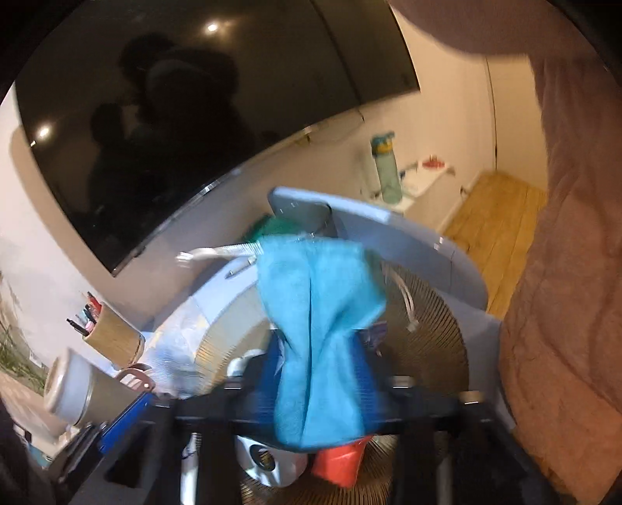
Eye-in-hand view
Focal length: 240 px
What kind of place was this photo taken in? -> Indoors, in a room with a wooden floor
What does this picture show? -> A dark gripper holds a blue cloth above a round, ribbed mat with small items on it, with a large switched-off screen on the wall behind.
Looking at this photo, would you say the point at [445, 355] is nearer to the camera than the TV screen located at [175, 116]? Reply YES or NO. -> YES
How much deeper does the point at [341, 155] sit in the image than the point at [165, 136]? Give it in centimeters. -> 36.2 centimeters
